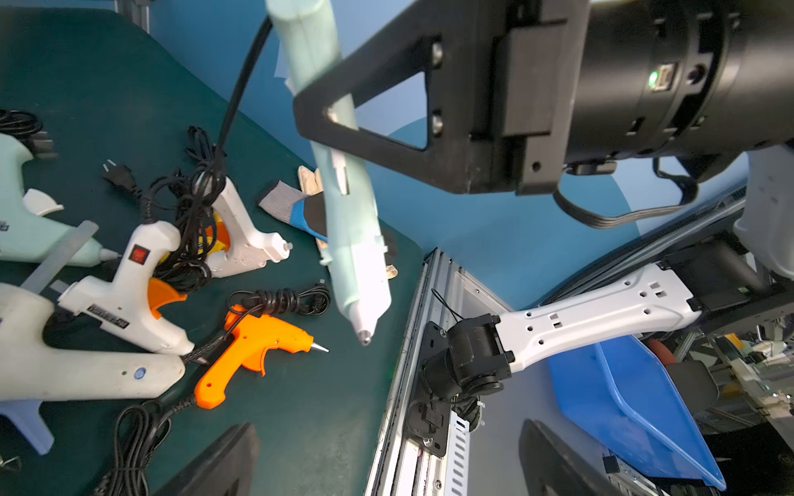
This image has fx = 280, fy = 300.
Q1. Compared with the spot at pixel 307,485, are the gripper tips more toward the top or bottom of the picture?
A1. The gripper tips are closer to the top edge than the spot at pixel 307,485.

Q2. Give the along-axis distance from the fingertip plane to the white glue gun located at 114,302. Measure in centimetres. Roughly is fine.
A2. Roughly 13 cm.

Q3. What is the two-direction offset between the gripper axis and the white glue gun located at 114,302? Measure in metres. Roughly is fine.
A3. The gripper should go 0.23 m to the left and 0.04 m down.

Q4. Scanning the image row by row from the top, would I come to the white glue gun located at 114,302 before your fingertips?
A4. Yes.

